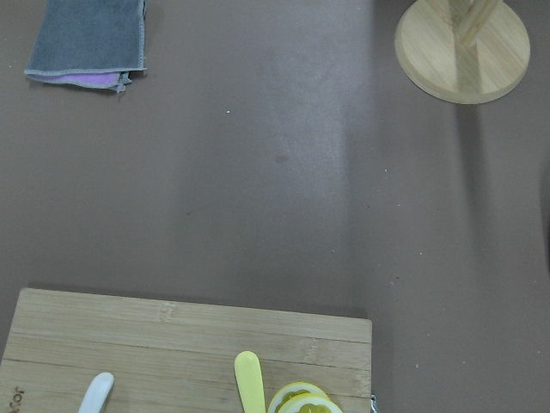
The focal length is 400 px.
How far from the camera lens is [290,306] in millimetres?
377

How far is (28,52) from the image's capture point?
46.9 centimetres

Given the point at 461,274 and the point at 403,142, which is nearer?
the point at 461,274

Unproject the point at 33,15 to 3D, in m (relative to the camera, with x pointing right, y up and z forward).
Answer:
(-0.298, 0.233, 0.485)

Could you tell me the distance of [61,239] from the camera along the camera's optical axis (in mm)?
402

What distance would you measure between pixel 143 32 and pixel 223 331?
35.6cm

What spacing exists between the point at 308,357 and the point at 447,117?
0.950ft

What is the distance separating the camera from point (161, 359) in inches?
13.78

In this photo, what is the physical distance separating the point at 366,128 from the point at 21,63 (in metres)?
0.407

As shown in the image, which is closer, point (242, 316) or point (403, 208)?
point (242, 316)

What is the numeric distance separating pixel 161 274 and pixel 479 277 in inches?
12.09

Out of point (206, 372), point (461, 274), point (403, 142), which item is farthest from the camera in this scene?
point (403, 142)

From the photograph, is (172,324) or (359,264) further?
(359,264)

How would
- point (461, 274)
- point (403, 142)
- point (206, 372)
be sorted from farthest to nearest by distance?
point (403, 142), point (461, 274), point (206, 372)

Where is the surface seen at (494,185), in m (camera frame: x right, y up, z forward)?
(0.224, 0.020, 0.407)

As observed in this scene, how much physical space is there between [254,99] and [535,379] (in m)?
0.386

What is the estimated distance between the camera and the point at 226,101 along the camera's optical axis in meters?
0.444

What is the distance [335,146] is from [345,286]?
0.147m

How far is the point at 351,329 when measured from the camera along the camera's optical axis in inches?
13.88

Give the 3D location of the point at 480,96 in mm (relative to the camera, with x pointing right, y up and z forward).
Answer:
(221, 117, 429)

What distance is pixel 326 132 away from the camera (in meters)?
0.429

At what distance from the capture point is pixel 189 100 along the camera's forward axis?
1.460 ft

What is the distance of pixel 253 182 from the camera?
0.415 metres
